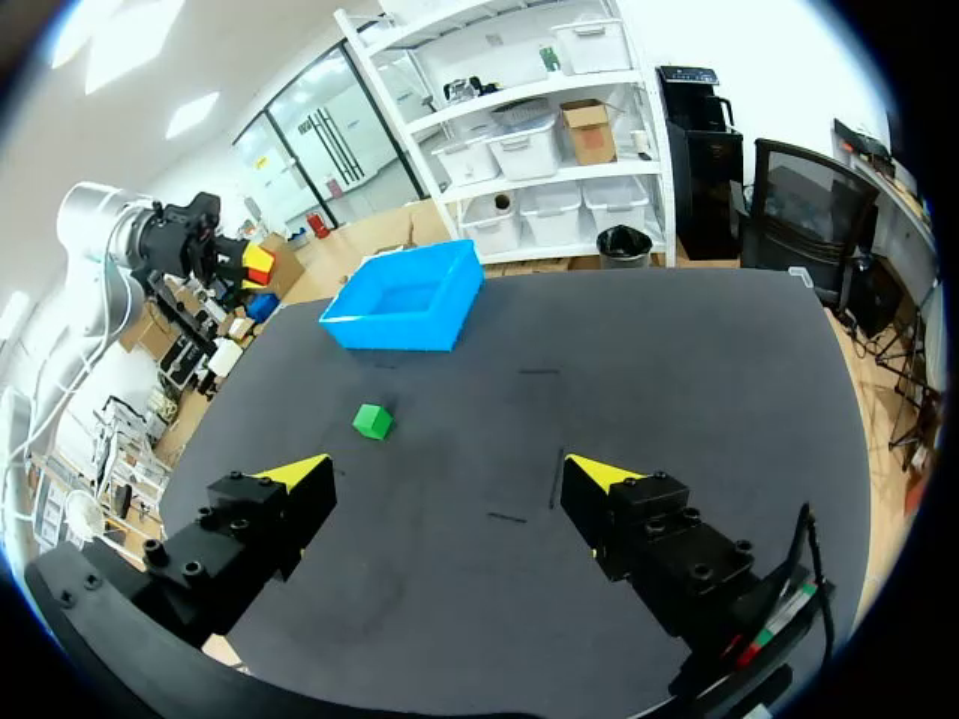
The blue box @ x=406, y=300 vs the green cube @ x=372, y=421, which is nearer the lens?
the green cube

